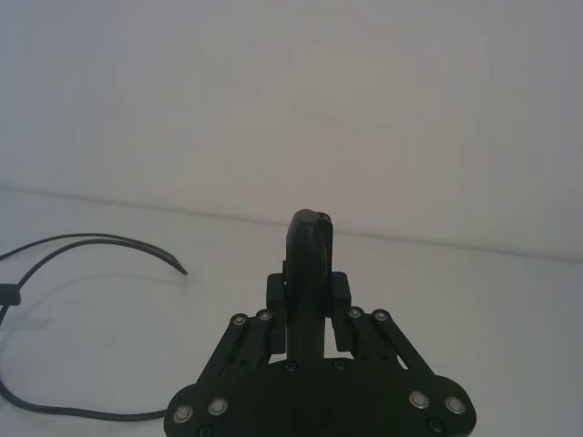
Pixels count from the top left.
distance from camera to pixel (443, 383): 10.6 cm
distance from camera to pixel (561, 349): 39.2 cm
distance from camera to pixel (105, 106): 59.2 cm
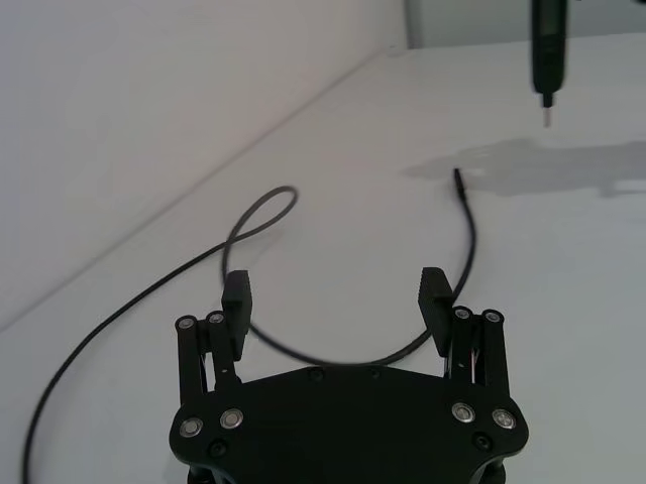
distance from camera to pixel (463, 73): 66.1 cm
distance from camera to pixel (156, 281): 42.9 cm
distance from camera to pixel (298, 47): 71.2 cm
